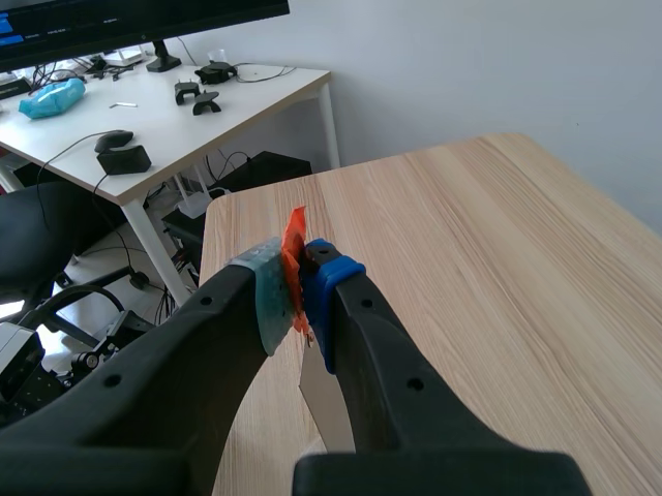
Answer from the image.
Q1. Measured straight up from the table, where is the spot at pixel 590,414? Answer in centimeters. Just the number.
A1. 0.0

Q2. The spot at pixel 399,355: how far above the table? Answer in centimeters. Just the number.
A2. 32.0

